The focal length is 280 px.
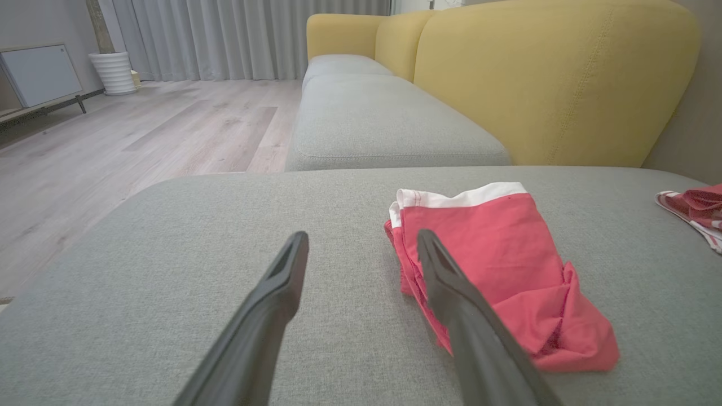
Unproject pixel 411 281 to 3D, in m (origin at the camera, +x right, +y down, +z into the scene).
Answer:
(0.038, 0.050, 0.209)

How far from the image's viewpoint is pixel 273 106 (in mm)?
2268

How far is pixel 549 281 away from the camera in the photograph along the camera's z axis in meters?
0.210

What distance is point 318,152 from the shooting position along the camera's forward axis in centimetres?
62.3

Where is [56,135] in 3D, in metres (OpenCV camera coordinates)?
(-1.918, -0.505, 1.630)

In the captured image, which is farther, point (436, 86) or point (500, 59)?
point (436, 86)

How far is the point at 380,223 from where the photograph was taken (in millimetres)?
322

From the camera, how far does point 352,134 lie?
664mm

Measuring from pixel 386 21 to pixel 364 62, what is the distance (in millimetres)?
455

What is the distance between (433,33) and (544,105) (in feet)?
2.778

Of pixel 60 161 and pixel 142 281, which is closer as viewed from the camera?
pixel 142 281

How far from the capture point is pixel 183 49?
308.0 centimetres

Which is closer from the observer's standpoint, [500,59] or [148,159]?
[500,59]

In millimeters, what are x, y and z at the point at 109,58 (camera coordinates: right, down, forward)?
(-2322, -1445, 2415)

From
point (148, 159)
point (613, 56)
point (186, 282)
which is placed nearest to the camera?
point (186, 282)

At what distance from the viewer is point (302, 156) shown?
628 mm

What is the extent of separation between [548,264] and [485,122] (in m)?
0.754

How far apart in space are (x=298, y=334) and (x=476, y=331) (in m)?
0.175

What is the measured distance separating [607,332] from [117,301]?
389 millimetres

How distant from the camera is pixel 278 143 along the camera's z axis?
158.6 centimetres

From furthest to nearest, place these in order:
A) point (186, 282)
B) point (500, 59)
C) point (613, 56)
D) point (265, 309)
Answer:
point (500, 59) → point (613, 56) → point (186, 282) → point (265, 309)

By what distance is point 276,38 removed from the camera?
317.4 cm

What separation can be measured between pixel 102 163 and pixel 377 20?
2.367 metres
